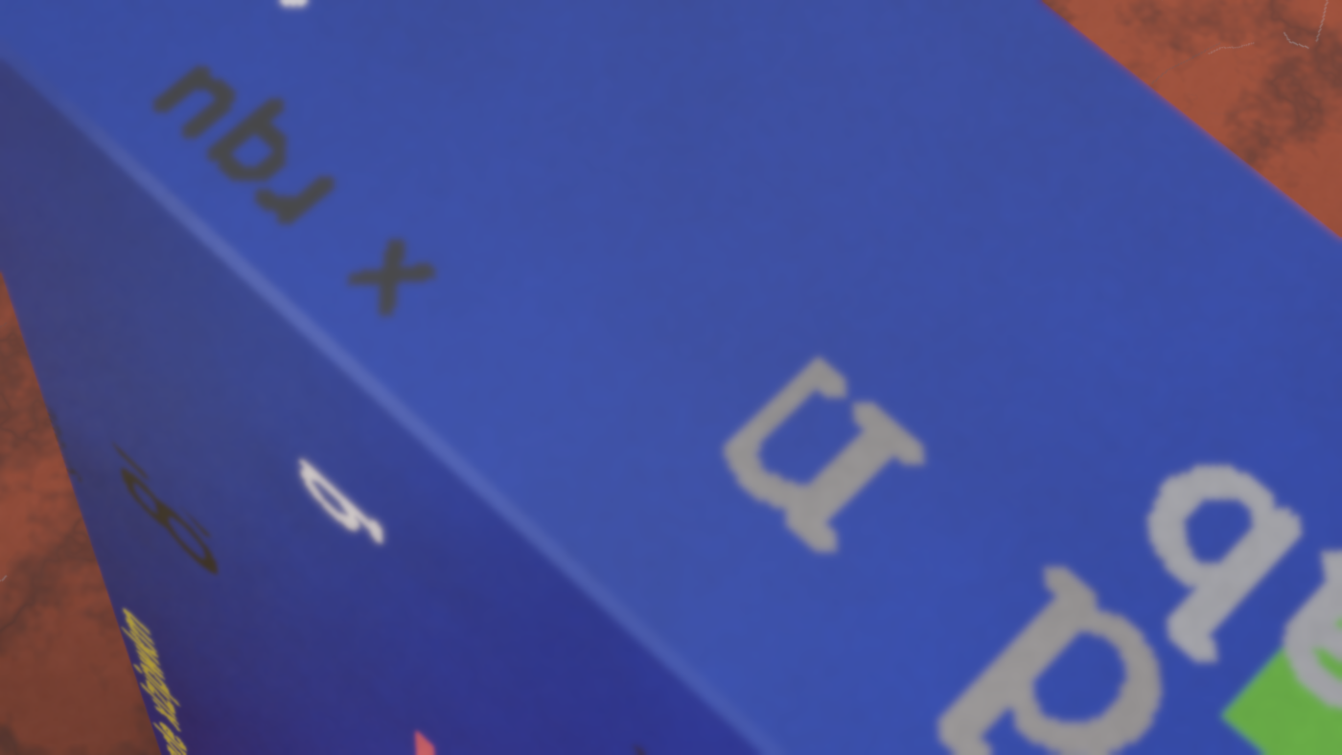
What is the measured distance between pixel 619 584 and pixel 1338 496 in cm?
4.8

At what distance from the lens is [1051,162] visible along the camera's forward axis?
189 mm

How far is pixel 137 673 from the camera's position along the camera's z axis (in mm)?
321

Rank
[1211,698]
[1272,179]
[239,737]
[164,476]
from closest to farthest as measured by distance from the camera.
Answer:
[1211,698]
[164,476]
[239,737]
[1272,179]

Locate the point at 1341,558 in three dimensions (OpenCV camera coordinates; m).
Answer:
(0.043, 0.012, 0.177)

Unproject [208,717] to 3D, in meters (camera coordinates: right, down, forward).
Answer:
(-0.052, 0.038, 0.306)

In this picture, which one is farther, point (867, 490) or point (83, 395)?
point (83, 395)

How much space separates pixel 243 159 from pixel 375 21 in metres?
0.014

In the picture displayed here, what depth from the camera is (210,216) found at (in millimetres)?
183

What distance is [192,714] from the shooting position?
31.3cm

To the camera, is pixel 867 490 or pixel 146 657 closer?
pixel 867 490

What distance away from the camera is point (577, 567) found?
0.570 ft

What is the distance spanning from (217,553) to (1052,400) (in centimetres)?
9.3

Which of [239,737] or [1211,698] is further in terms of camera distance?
[239,737]

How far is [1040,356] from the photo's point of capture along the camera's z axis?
0.598ft

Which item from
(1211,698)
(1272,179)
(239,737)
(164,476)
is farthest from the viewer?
(1272,179)

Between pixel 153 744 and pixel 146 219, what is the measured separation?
0.913 ft

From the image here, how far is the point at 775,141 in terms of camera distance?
0.188 metres

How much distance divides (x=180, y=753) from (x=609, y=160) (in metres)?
0.173

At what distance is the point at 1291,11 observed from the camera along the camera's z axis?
0.532m

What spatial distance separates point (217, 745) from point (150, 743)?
14.4 cm

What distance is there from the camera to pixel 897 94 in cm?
19.0

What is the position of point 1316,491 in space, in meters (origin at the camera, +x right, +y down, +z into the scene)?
(0.042, 0.007, 0.179)
